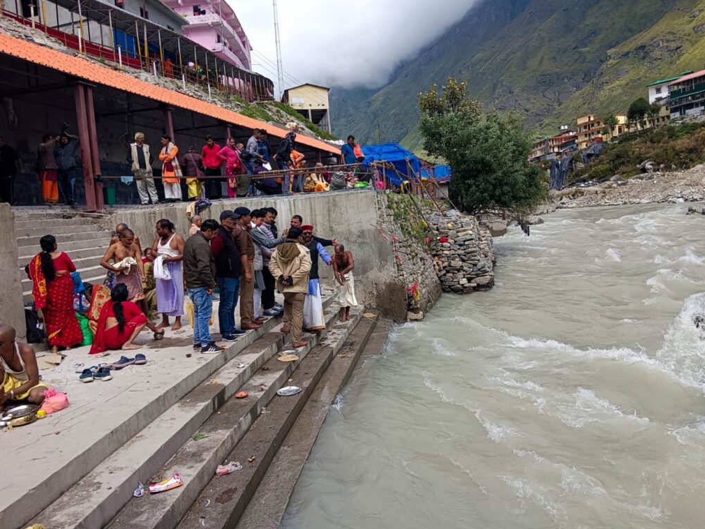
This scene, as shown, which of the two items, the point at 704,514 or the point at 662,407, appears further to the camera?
the point at 662,407

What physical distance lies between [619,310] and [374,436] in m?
7.63

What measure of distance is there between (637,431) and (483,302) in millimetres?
6244

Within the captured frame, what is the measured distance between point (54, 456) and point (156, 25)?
27809mm

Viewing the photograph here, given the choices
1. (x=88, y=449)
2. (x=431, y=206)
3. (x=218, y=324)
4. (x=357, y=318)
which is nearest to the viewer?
(x=88, y=449)

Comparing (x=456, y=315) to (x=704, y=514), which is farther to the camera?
(x=456, y=315)

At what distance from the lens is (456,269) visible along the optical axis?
1236 cm

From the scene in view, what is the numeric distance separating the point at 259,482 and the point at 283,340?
2758mm

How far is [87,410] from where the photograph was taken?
3816mm

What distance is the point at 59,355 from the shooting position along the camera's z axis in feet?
17.5

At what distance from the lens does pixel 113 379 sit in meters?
4.57

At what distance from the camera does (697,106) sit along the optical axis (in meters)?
66.2

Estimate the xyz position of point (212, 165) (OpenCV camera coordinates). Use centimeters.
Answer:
(-349, -248, 1128)

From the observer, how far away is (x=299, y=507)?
3837mm

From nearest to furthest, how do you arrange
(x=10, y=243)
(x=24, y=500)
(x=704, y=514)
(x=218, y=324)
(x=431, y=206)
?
(x=24, y=500) < (x=704, y=514) < (x=10, y=243) < (x=218, y=324) < (x=431, y=206)

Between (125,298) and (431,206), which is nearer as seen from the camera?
(125,298)

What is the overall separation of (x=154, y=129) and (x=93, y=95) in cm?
259

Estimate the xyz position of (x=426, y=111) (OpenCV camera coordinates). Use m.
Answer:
(3.68, -7.64, 22.47)

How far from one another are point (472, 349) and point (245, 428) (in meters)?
4.78

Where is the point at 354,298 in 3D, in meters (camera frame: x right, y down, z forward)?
(0.05, 0.68, 9.06)

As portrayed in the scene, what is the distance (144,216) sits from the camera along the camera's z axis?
975 cm

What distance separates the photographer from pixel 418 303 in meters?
10.2

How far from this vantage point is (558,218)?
112ft
